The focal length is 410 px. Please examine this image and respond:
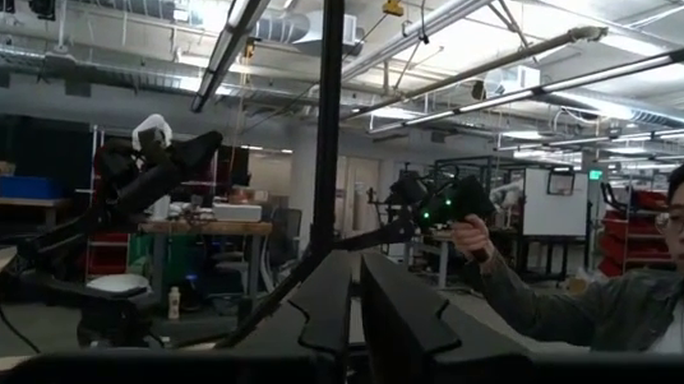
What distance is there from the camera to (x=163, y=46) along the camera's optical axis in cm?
440.0

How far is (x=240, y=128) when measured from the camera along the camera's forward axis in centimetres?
506.0

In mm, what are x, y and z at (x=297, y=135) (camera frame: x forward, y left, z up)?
(5364, 576, 725)

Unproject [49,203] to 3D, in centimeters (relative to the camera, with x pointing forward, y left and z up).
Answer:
(365.1, 269.2, -10.5)

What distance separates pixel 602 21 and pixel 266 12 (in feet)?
9.540

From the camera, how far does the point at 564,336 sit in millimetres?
909

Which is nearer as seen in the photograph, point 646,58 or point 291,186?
point 646,58

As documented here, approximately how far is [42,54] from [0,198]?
5.372ft

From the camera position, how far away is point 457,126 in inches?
216.41

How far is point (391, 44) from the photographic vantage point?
380.4cm

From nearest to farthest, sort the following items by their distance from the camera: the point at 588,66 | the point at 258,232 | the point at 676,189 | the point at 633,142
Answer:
the point at 676,189 → the point at 258,232 → the point at 588,66 → the point at 633,142

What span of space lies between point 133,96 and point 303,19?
2490 mm

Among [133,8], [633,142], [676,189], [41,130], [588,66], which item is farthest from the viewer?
[633,142]

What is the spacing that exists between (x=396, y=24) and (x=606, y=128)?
3.298 m

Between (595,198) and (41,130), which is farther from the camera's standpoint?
(595,198)

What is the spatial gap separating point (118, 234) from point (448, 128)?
205.29 inches

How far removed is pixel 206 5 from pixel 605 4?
3.344 metres

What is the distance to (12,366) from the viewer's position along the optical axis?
704mm

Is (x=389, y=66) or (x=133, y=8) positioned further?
(x=389, y=66)

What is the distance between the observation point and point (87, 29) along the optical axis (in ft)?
13.403

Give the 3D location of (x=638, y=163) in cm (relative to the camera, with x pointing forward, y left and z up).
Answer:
(530.8, -371.9, 35.0)

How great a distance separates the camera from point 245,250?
9.436 feet

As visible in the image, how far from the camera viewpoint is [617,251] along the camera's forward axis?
4272 mm
